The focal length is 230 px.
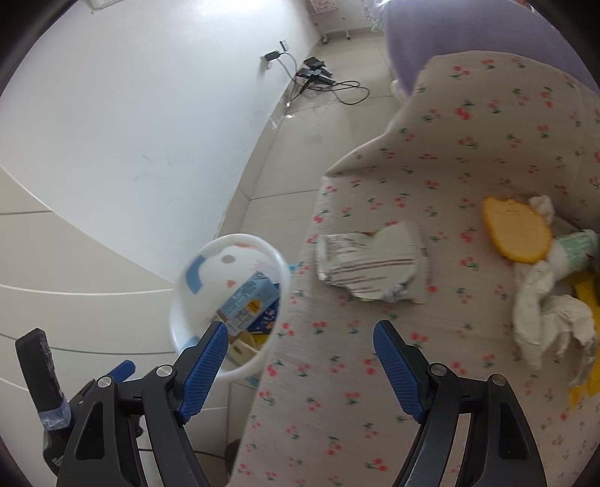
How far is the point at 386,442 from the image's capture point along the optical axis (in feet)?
0.433

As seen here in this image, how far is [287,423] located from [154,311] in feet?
1.096

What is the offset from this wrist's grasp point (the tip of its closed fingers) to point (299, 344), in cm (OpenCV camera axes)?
(-0.3, 3.4, 6.3)

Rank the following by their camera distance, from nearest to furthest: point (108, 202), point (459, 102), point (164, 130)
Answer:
1. point (459, 102)
2. point (108, 202)
3. point (164, 130)

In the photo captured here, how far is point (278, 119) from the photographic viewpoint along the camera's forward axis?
3.143 ft

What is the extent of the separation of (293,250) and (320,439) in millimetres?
521

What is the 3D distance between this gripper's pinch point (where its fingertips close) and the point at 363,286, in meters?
0.069

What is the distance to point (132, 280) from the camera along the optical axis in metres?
0.327

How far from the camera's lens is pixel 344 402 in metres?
0.160

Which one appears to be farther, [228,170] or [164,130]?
[228,170]

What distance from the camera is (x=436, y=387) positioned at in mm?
62

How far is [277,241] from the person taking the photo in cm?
67.2

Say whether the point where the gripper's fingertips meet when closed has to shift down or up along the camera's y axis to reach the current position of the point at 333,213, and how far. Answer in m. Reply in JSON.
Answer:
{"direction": "up", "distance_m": 0.088}

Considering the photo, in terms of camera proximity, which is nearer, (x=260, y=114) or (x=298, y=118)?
(x=260, y=114)

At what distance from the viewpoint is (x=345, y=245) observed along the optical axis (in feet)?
0.663

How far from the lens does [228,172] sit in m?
0.700

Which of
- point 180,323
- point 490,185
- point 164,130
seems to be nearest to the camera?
point 490,185

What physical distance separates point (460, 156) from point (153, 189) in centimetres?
58.8

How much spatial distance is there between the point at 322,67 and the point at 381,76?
360 millimetres

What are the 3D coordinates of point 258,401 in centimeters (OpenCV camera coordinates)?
(-4.0, 12.8, 18.3)

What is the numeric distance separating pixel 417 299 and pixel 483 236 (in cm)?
9.3

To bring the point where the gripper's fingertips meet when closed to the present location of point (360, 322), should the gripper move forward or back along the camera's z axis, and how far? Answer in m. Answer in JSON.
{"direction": "forward", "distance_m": 0.053}

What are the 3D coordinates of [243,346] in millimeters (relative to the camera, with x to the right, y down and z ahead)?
(-93, 134, 345)

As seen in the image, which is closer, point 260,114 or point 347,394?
point 347,394

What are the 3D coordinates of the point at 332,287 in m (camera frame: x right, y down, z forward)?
(0.027, 0.021, 0.204)

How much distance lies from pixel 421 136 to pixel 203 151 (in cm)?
62.6

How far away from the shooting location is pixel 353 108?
843 mm
